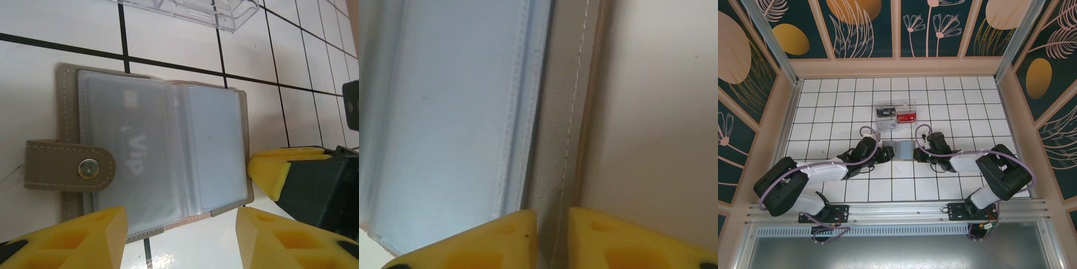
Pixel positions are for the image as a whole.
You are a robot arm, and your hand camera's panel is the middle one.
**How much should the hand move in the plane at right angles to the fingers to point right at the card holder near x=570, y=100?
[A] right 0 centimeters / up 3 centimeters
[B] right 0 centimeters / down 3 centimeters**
A

